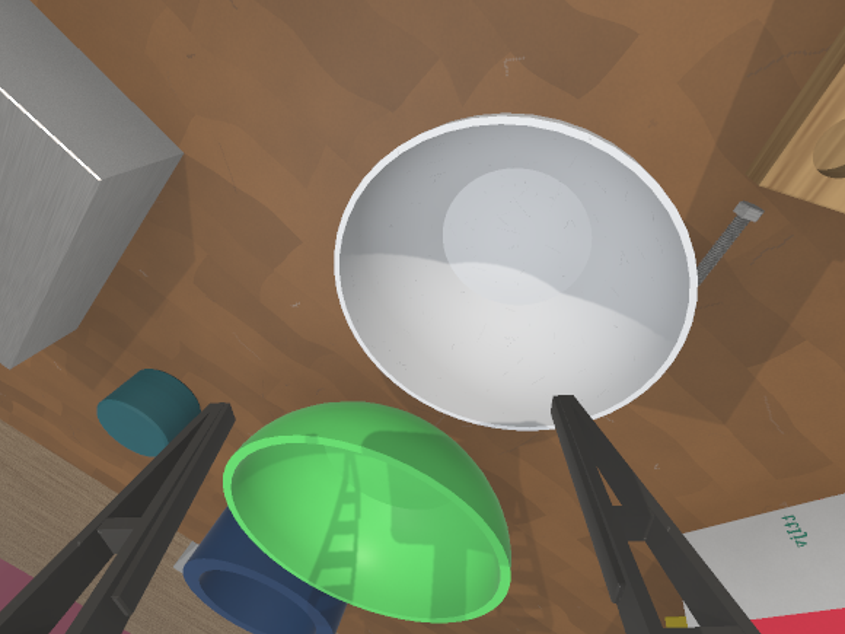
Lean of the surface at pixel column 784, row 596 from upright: 0°
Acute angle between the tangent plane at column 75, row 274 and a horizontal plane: 90°
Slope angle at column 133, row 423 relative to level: 0°
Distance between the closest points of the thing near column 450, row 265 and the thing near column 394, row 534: 26 millimetres
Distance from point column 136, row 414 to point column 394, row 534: 147 millimetres
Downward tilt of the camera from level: 52°
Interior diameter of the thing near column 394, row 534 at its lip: 121 millimetres
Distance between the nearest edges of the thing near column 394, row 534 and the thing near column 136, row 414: 54 millimetres
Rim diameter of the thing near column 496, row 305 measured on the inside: 87 millimetres
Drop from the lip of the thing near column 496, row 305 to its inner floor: 39 millimetres
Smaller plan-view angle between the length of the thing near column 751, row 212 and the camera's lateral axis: 74°
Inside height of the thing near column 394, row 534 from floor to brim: 41 millimetres
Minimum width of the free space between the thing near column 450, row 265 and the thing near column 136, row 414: 157 millimetres
